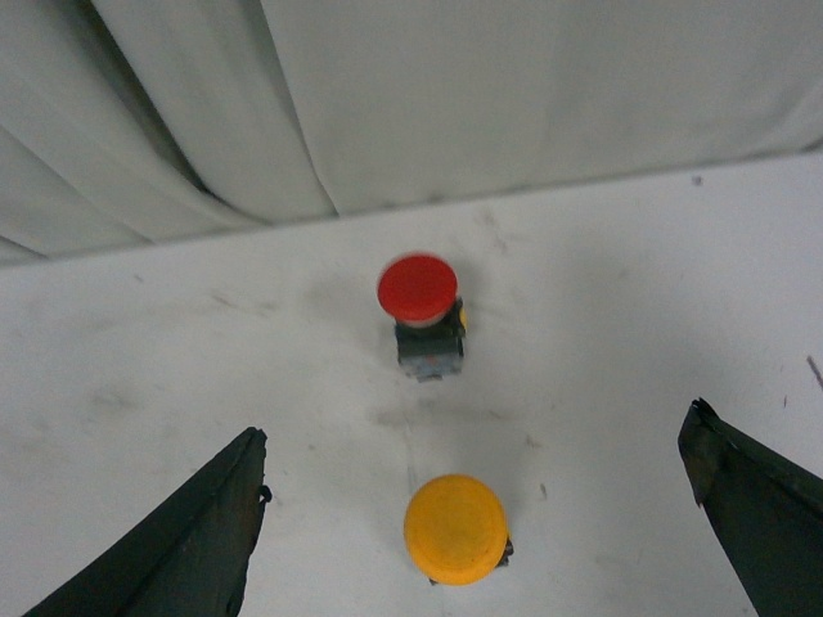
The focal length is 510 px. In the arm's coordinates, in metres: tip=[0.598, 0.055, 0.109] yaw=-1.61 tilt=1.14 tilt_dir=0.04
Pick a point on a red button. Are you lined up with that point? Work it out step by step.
Red button: at (421, 312)
Spot straight below the gripper: (475, 539)
Error right in the image ≈ -0.020 m
Error up in the image ≈ 0.096 m
Image right, in the arm's axes = (cos(yaw), sin(yaw)) = (cos(-1.61), sin(-1.61)) = (-0.039, -0.999)
Image up, in the arm's axes = (-sin(yaw), cos(yaw)) = (0.999, -0.039)
Move = error right · image right + error up · image up = -0.020 · (-0.039, -0.999) + 0.096 · (0.999, -0.039) = (0.097, 0.016) m
Goal = tip + move = (0.598, 0.055) + (0.097, 0.016) = (0.695, 0.071) m
Distance to move = √(0.097² + 0.016²) = 0.098 m
Lined up (within 0.02 m)? 0.098 ≥ 0.02, so no
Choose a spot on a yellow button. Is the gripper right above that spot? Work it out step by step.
Yellow button: at (457, 527)
Spot straight below the gripper: (475, 539)
Error right in the image ≈ -0.007 m
Error up in the image ≈ 0.004 m
Image right, in the arm's axes = (cos(yaw), sin(yaw)) = (cos(-1.61), sin(-1.61)) = (-0.039, -0.999)
Image up, in the arm's axes = (-sin(yaw), cos(yaw)) = (0.999, -0.039)
Move = error right · image right + error up · image up = -0.007 · (-0.039, -0.999) + 0.004 · (0.999, -0.039) = (0.004, 0.007) m
Goal = tip + move = (0.598, 0.055) + (0.004, 0.007) = (0.602, 0.062) m
Distance to move = √(0.004² + 0.007²) = 0.008 m
Lined up (within 0.02 m)? 0.008 < 0.02, so yes
